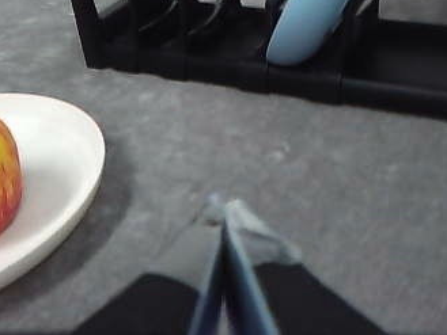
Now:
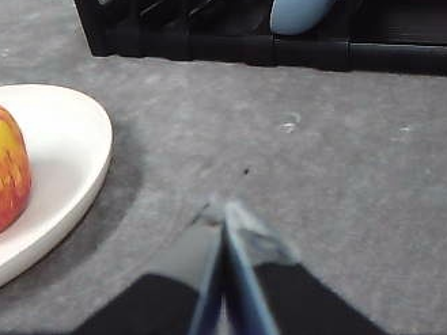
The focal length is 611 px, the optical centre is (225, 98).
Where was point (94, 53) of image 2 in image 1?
[89, 65]
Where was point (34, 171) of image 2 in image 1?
[25, 183]
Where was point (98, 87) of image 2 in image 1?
[91, 100]
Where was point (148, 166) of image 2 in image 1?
[138, 185]
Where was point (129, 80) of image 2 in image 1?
[123, 96]
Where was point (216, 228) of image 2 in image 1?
on the gripper
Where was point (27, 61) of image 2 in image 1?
[22, 68]
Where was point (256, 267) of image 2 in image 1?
on the gripper
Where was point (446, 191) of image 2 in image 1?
[426, 234]
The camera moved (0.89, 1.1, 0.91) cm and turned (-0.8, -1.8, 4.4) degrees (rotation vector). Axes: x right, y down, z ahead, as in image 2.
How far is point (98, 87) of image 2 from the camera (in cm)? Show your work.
Same point in image 1: (91, 100)
Lens distortion: small
Corrected for the turn = (91, 100) rotated by (0.8, 1.8, -4.4) degrees = (111, 101)
Shift in y = 101 - 87 = 14 px
Pixels from centre = 101 - 98 = 3 px
Depth = (focal length × move down - pixels from centre × move ahead) / shift = (611 × 1.1 - 3 × 0.91) / 14 = (672.1 - 2.73) / 14 = 669.37 / 14 = 47.8 cm
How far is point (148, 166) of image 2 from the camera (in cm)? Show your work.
Same point in image 1: (138, 185)
Lens distortion: small
Corrected for the turn = (138, 185) rotated by (0.8, 1.8, -4.4) degrees = (164, 182)
Shift in x = 164 - 148 = 16 px
Pixels from centre = 164 - 225 = -61 px
Depth = (focal length × move right - pixels from centre × move ahead) / shift = (611 × 0.89 - (-61) × 0.91) / 16 = (543.79 - (-55.51)) / 16 = 599.3 / 16 = 37.5 cm
